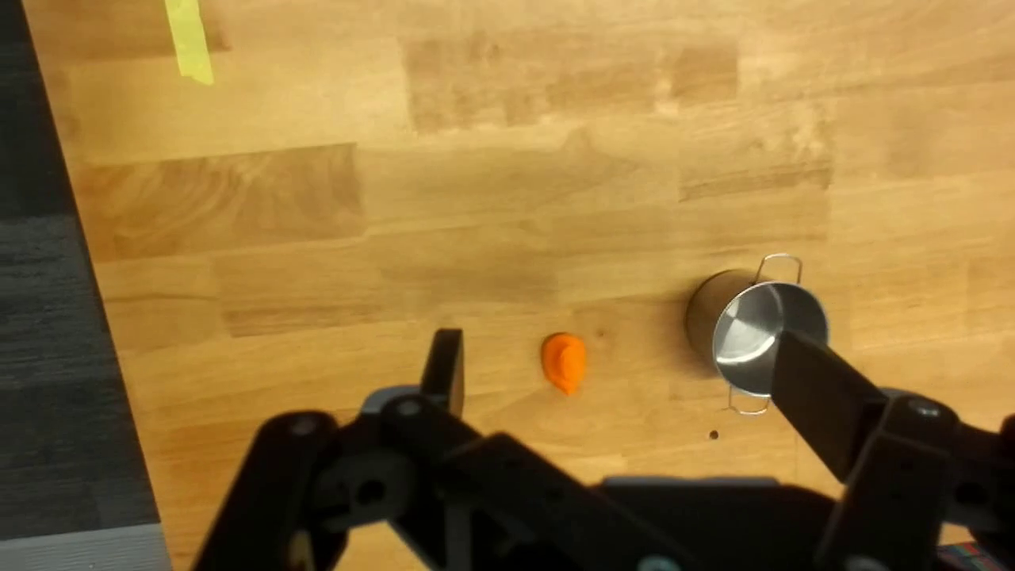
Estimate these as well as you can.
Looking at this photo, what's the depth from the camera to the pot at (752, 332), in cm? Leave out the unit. 52.2
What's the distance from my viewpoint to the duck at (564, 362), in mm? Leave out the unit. 504
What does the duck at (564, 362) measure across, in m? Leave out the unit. 0.039
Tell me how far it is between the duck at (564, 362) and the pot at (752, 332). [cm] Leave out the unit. 17.3
